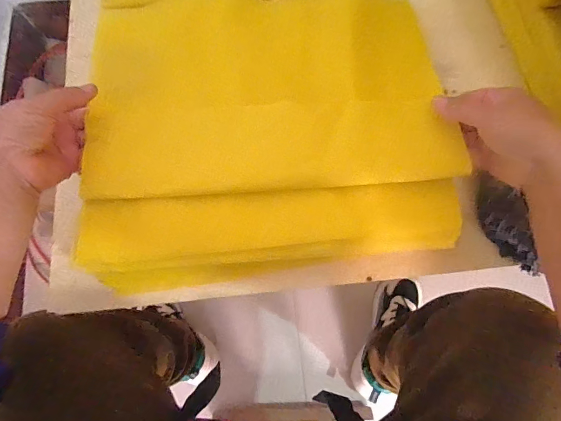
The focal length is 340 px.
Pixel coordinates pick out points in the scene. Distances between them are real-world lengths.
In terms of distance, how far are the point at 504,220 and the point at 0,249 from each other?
462 millimetres

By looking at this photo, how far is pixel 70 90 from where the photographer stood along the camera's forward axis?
0.962ft

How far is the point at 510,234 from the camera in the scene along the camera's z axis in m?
0.361

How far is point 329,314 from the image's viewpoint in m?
0.777

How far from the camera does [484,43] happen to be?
0.443 m

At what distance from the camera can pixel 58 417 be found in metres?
0.353

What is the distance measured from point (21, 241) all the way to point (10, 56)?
77.2 cm

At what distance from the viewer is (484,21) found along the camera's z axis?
45.2cm

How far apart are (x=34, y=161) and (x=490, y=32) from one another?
21.68 inches

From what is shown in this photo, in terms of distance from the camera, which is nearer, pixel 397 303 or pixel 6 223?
pixel 6 223

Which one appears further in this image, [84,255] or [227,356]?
[227,356]

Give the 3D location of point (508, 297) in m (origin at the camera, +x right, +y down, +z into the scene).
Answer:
(0.238, 0.091, 0.362)

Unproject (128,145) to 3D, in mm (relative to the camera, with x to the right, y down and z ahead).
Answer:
(-146, -62, 323)

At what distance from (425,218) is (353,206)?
0.069 m

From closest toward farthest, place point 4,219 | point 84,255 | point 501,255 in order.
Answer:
point 4,219 → point 84,255 → point 501,255

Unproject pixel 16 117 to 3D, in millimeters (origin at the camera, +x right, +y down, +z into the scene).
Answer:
(-210, -74, 265)

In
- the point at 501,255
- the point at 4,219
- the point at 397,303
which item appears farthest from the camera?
the point at 397,303

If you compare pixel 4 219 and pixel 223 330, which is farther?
pixel 223 330

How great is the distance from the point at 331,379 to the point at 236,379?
0.202 meters

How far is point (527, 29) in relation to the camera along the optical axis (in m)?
0.407

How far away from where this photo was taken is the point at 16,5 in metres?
0.780

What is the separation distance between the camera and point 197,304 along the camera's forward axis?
758mm

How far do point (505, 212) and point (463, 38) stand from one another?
25.1 centimetres
